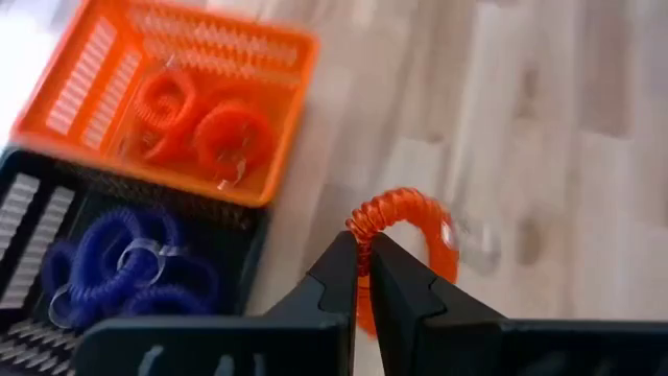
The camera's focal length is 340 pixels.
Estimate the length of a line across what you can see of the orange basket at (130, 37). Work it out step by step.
Actual size ≈ 15.4 cm
Edge pixels: (50, 61), (297, 125)
Size in pixels = √((297 − 50)² + (125 − 61)²) = 255 px
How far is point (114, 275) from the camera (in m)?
0.199
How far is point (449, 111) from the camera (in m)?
0.275
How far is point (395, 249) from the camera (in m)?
0.091
